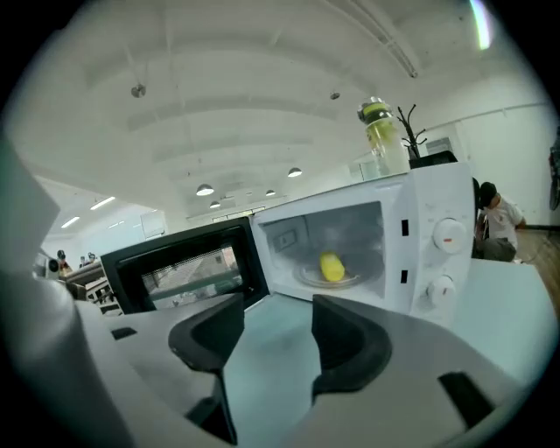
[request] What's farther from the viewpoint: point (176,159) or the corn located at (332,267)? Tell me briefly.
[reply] Farther: point (176,159)
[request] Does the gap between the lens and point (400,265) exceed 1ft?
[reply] no
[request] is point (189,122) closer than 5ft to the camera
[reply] no
